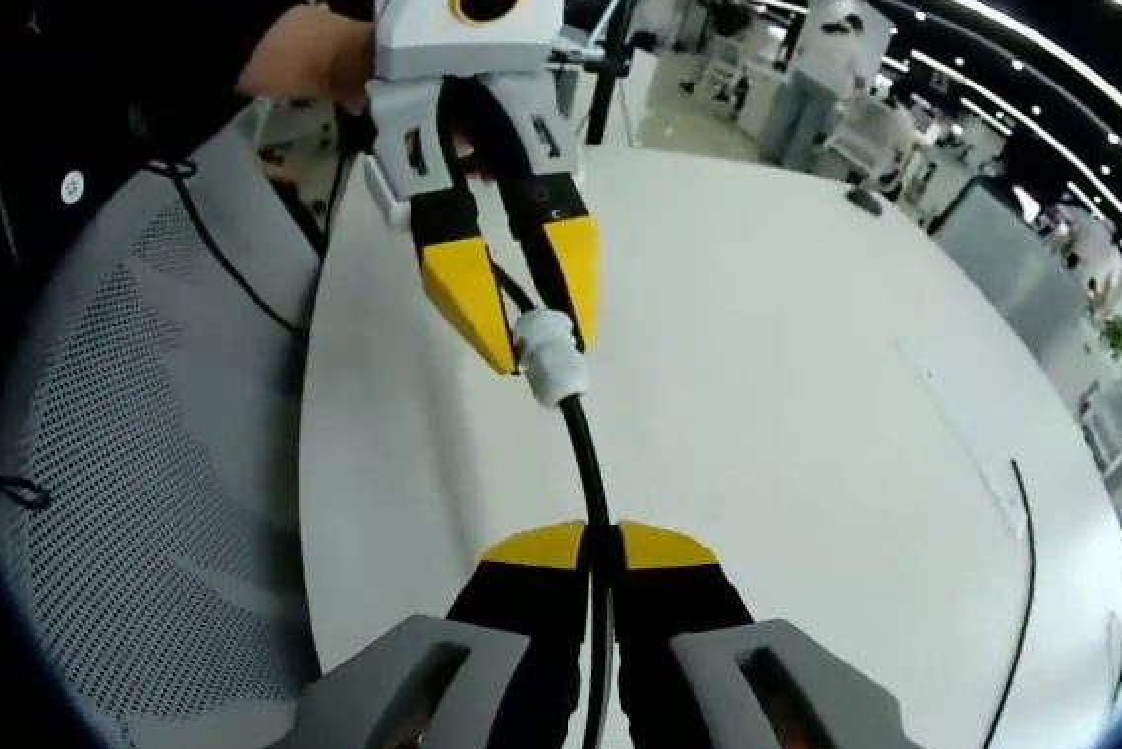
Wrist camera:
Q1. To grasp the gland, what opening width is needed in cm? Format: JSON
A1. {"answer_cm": 2.0}

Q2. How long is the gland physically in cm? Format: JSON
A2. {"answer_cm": 3.1}

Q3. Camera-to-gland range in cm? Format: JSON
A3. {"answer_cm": 13.0}

